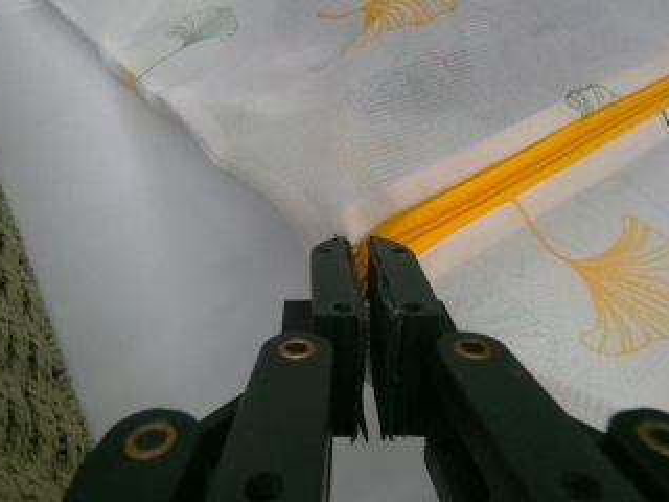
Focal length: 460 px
Comparing the spot at 406,302 and the spot at 49,467, the smaller distance from the camera belongs to the spot at 406,302.
The nearer to the camera, of the spot at 113,51 and the spot at 580,400, is the spot at 580,400.
The nearer to the camera, of the spot at 339,298 and the spot at 168,329, is the spot at 339,298.
